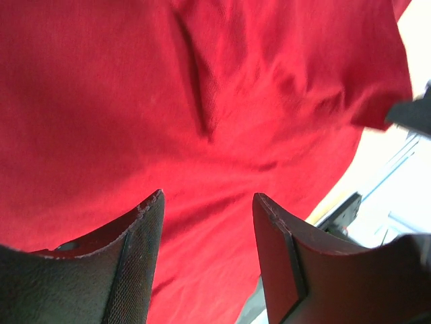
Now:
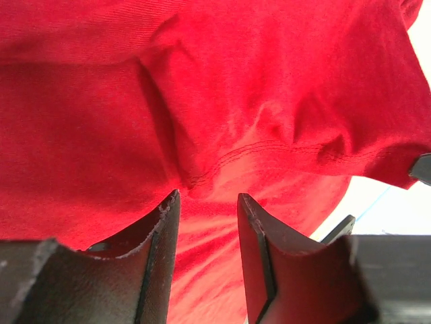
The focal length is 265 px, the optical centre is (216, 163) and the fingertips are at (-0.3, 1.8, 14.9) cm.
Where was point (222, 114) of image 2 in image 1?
[241, 61]
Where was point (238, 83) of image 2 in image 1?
[256, 29]
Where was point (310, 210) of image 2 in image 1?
[318, 174]
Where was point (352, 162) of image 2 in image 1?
[351, 114]
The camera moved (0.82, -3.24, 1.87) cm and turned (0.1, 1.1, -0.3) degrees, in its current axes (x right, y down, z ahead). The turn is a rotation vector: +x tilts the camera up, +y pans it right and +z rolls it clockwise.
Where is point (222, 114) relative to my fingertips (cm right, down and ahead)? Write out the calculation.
In image 1: (241, 61)
Lens distortion: small
Without the rotation = (241, 61) rotated by (-0.1, -1.1, 0.3) degrees = (236, 62)
Disparity in y = 62 - 114 = -52 px
Pixels from centre = 62 - 163 = -101 px
Depth = (focal length * move down - pixels from centre * move ahead) / disparity = (265 * (-3.24) - (-101) * 1.87) / (-52) = (-858.6 - (-188.87)) / (-52) = -669.73 / (-52) = 12.9 cm
Right of the camera = (x - centre x) * depth / focal length = (222 - 216) * 12.9 / 265 = 0.3 cm
Down from the camera = (y - centre y) * depth / focal length = (114 - 163) * 12.9 / 265 = -2.4 cm
From the fingertips = (right, down, depth) - fingertips = (0.3, -2.4, 12.9) - (-0.3, 1.8, 14.9) = (0.6, -4.2, -2.0) cm
Would closing now pinch that exact spot? no
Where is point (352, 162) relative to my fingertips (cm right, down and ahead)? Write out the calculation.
In image 1: (351, 114)
Lens distortion: small
Without the rotation = (351, 114) rotated by (-0.1, -1.1, 0.3) degrees = (345, 116)
Disparity in y = 116 - 162 = -46 px
Pixels from centre = 116 - 163 = -47 px
Depth = (focal length * move down - pixels from centre * move ahead) / disparity = (265 * (-3.24) - (-47) * 1.87) / (-46) = (-858.6 - (-87.89)) / (-46) = -770.71 / (-46) = 16.8 cm
Right of the camera = (x - centre x) * depth / focal length = (352 - 216) * 16.8 / 265 = 8.6 cm
Down from the camera = (y - centre y) * depth / focal length = (162 - 163) * 16.8 / 265 = -0.1 cm
From the fingertips = (right, down, depth) - fingertips = (8.6, -0.1, 16.8) - (-0.3, 1.8, 14.9) = (8.9, -1.9, 1.9) cm
Would closing now pinch that exact spot? no
